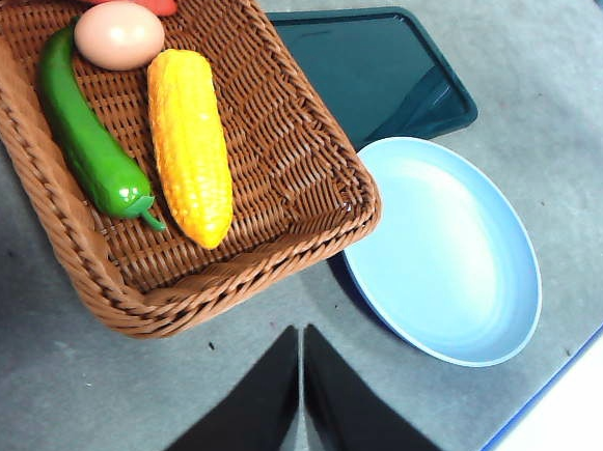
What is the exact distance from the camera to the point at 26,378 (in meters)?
0.245

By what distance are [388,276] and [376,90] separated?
0.199 m

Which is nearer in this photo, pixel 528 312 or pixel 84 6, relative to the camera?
pixel 84 6

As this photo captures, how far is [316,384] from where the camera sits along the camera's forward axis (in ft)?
0.305

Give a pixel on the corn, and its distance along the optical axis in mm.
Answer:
[189, 146], 286 mm

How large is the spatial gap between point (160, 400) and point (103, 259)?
0.091 meters

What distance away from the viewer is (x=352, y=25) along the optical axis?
1.643 feet

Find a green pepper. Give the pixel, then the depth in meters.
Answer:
[86, 140], 0.272 meters

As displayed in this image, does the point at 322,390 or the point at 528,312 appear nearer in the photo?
the point at 322,390

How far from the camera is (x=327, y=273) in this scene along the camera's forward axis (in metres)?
0.351

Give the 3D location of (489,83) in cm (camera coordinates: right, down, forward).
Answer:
(22.7, -17.2, 57.2)

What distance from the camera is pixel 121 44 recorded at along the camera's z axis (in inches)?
12.27

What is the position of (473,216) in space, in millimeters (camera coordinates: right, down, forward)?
(164, -9, 450)

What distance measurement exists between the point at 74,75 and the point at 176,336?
0.573 ft

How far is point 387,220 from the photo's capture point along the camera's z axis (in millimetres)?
398

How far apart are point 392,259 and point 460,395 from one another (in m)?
0.112

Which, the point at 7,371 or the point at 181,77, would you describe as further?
the point at 181,77

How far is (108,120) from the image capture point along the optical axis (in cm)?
31.6

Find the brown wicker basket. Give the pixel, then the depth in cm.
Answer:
(282, 150), 34.7 cm

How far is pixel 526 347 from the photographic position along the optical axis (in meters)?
0.403
